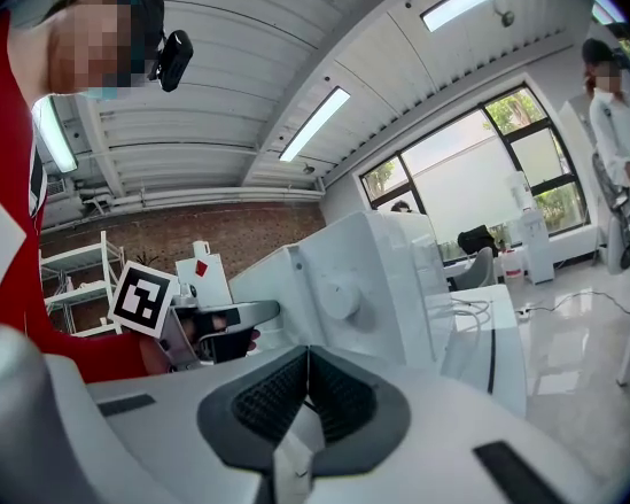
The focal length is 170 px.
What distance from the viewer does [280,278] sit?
217 mm

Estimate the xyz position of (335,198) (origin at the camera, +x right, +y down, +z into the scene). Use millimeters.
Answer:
(443, -1155, 3632)

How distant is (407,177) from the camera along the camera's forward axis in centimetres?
272.0

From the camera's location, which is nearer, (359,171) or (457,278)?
(457,278)

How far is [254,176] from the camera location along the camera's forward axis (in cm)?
283.3

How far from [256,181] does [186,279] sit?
2.136 m

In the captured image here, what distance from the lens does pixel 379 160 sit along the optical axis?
2.957 m

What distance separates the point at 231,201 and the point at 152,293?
9.792 feet

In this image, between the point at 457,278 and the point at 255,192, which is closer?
the point at 457,278

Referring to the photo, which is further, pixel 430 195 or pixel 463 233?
pixel 430 195

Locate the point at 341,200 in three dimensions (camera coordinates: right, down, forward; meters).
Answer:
(0.551, -1.078, 3.538)

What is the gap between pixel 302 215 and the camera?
11.829 ft

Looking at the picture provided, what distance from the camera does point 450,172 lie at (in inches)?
87.75

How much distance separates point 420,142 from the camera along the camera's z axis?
2.452 meters

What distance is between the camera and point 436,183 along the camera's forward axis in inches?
95.41

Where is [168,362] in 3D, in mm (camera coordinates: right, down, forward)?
(-147, 109, 121)

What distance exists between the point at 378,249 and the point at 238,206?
3.135 m

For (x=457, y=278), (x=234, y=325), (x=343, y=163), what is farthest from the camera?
(x=343, y=163)

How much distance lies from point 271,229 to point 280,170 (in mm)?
1075

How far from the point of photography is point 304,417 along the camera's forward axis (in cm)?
19.1

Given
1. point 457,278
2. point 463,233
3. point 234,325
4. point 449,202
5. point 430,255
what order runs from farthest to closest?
1. point 449,202
2. point 463,233
3. point 457,278
4. point 430,255
5. point 234,325

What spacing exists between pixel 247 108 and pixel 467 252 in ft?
10.571

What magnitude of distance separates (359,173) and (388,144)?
32.65 inches
